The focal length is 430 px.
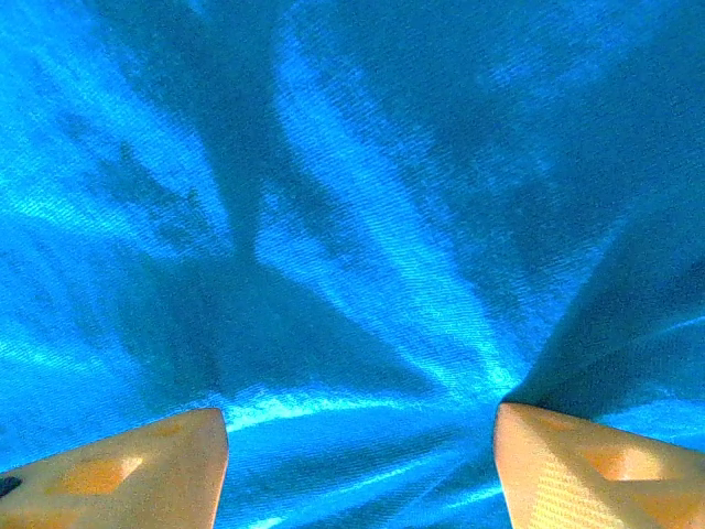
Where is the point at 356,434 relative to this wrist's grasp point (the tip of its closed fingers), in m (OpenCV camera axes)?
(-0.001, 0.005, 0.010)

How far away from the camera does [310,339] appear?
0.304 feet

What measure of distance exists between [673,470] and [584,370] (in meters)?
0.025

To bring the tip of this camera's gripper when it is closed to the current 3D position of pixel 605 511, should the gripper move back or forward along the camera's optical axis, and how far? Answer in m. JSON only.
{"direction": "back", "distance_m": 0.038}

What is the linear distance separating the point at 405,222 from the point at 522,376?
0.040 meters

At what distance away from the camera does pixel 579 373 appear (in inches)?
3.45

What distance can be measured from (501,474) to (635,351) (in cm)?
3.7

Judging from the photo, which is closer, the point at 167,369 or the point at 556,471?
the point at 556,471

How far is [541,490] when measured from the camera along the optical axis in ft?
0.237

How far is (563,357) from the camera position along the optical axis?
85mm

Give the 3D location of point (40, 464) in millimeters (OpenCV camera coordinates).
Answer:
(-50, 32, 68)

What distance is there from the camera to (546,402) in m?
0.091

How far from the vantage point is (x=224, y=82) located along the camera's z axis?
0.240 ft

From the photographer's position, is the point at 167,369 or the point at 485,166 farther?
the point at 167,369

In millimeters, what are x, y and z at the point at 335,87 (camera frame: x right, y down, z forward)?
(-3, -29, 71)

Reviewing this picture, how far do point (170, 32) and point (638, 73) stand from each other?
7.4 cm

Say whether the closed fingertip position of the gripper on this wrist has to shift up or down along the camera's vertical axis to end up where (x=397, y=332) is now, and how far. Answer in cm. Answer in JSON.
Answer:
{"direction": "up", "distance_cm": 2.2}

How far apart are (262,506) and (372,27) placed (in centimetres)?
11.8

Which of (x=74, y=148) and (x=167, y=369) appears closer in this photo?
(x=74, y=148)

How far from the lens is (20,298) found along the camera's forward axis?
96 millimetres

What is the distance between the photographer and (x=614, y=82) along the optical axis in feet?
0.214

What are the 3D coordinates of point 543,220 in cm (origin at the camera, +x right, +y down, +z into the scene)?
(3.3, -0.8, 7.6)

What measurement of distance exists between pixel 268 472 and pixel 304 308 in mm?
52

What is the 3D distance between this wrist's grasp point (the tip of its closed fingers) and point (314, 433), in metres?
0.018

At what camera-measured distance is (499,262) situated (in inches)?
3.11
